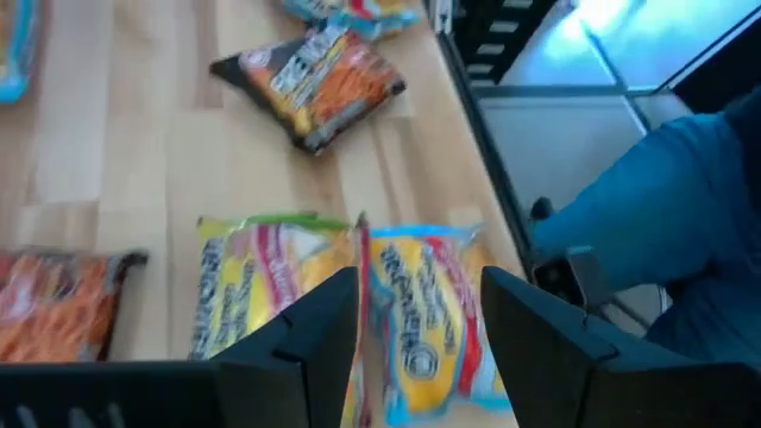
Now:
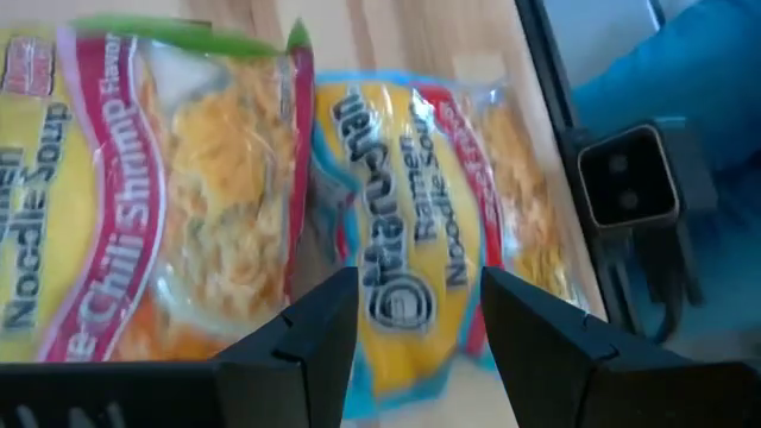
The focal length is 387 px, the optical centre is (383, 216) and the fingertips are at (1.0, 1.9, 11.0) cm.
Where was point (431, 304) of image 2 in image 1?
[437, 361]
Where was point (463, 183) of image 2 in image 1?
[453, 294]
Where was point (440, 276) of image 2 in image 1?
[441, 346]
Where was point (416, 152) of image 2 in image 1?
[426, 278]
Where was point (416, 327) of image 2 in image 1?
[430, 375]
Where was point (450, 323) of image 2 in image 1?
[448, 373]
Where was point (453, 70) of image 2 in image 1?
[448, 219]
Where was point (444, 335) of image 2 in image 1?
[445, 380]
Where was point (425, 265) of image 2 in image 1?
[433, 340]
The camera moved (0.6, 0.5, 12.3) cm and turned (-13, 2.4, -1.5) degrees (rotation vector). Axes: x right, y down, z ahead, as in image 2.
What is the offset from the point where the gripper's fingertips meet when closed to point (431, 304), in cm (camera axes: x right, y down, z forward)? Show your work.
Match in image 1: (437, 361)
Lens distortion: small
Without the rotation = (437, 361) rotated by (13, -2.4, 1.5) degrees = (415, 268)
Shift in y = 268 − 304 = -36 px
Pixels from centre = 268 − 216 = 52 px
Depth = (focal length × move down − pixels from centre × move ahead) ÷ shift = (387 × 0.5 − 52 × 12.3) ÷ (-36) = (193.5 − 639.6) ÷ (-36) = -446.1 ÷ (-36) = 12.4 cm
Right of the camera = (x − centre x) × depth ÷ focal length = (431 − 383) × 12.4 ÷ 387 = 1.5 cm
Down from the camera = (y − centre y) × depth ÷ focal length = (304 − 216) × 12.4 ÷ 387 = 2.8 cm
Offset = (right, down, depth) − fingertips = (1.5, 2.8, 12.4) − (1.0, 1.9, 11.0) = (0.5, 0.9, 1.4) cm
Between the fingers? maybe
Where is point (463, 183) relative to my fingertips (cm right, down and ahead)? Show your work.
Match in image 1: (453, 294)
Lens distortion: small
Without the rotation = (453, 294) rotated by (13, -2.4, 1.5) degrees = (434, 206)
Shift in x = 434 − 463 = -29 px
Pixels from centre = 434 − 383 = 51 px
Depth = (focal length × move right − pixels from centre × move ahead) ÷ shift = (387 × 0.6 − 51 × 12.3) ÷ (-29) = (232.2 − 627.3) ÷ (-29) = -395.1 ÷ (-29) = 13.6 cm
Right of the camera = (x − centre x) × depth ÷ focal length = (463 − 383) × 13.6 ÷ 387 = 2.8 cm
Down from the camera = (y − centre y) × depth ÷ focal length = (183 − 216) × 13.6 ÷ 387 = -1.2 cm
Offset = (right, down, depth) − fingertips = (2.8, -1.2, 13.6) − (1.0, 1.9, 11.0) = (1.8, -3.1, 2.6) cm
Between the fingers? no
